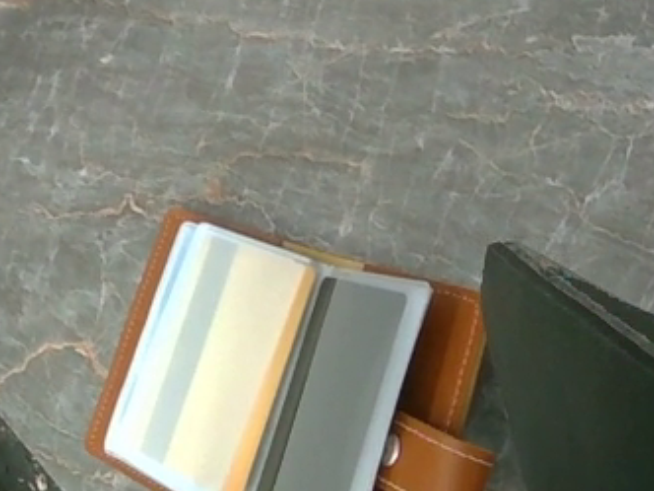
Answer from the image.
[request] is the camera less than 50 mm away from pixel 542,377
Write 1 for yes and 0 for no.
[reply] 0
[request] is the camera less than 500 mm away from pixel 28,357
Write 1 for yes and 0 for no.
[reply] 1
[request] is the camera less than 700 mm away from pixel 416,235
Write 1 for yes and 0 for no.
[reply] 1
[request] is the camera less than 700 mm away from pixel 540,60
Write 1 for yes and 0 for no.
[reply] 1
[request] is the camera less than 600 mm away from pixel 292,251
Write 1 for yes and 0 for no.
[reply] 1
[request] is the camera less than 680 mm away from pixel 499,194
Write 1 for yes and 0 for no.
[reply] 1
